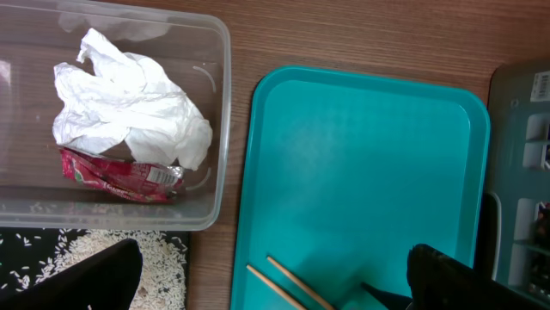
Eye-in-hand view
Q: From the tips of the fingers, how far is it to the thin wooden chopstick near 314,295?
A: 29.4 cm
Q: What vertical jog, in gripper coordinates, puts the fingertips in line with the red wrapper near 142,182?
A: 8.9 cm down
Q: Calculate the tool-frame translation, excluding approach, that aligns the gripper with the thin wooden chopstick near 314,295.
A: 4.8 cm right and 23.9 cm down
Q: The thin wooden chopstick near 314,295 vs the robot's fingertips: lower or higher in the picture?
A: lower
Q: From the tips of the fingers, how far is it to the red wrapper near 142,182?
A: 25.9 cm
